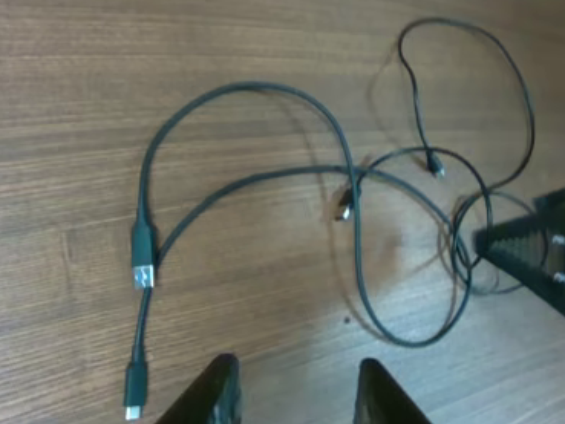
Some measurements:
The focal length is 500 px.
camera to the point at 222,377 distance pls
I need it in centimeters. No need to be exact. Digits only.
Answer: 8
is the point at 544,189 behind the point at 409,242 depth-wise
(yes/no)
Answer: Yes.
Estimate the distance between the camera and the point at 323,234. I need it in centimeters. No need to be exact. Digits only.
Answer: 38
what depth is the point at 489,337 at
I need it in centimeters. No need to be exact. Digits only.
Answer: 43
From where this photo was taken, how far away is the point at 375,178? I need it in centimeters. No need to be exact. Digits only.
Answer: 42
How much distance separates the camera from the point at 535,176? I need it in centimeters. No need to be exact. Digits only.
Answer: 52
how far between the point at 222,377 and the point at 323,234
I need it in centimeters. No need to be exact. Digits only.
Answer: 30
